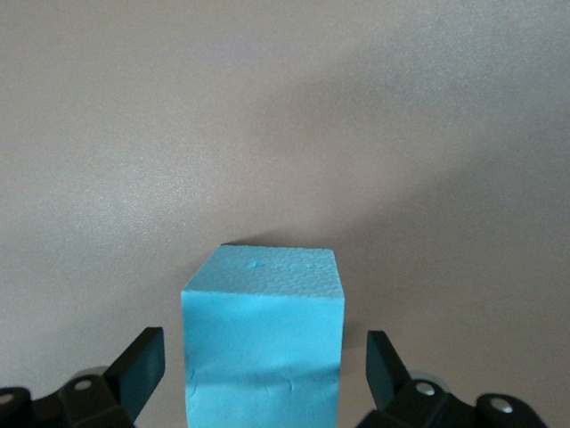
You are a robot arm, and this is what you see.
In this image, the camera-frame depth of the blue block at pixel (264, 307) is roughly 123mm.
